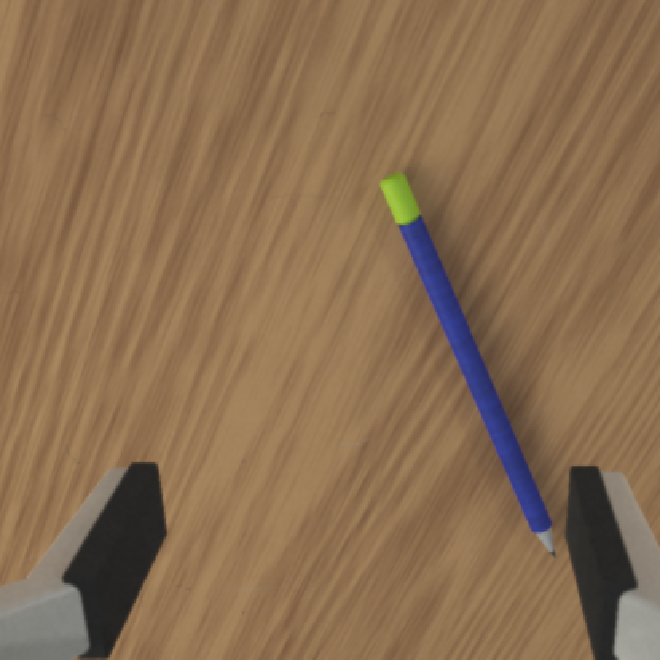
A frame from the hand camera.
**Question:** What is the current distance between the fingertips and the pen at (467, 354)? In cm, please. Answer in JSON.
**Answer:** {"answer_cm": 10}

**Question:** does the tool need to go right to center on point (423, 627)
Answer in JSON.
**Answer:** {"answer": true}

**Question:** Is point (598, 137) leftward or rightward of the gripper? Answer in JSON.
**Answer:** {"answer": "right"}

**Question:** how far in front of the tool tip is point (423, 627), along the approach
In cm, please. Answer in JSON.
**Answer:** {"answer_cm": 10}

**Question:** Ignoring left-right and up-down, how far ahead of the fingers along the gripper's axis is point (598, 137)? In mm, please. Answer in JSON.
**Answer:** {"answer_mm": 100}

